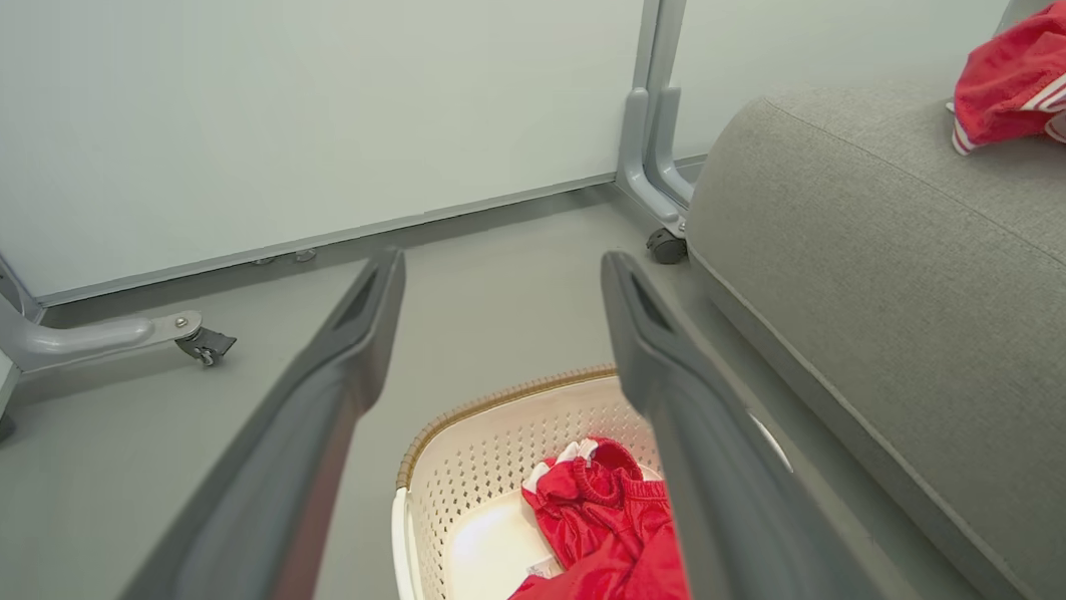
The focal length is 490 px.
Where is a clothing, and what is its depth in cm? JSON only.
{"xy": [1016, 101], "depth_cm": 34.7}
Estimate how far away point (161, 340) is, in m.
0.61
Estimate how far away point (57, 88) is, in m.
0.54
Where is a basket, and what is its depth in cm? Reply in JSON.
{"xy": [468, 543], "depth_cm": 47.9}
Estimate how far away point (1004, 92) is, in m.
0.36
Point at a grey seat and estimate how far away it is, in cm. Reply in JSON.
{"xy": [914, 269], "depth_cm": 39.2}
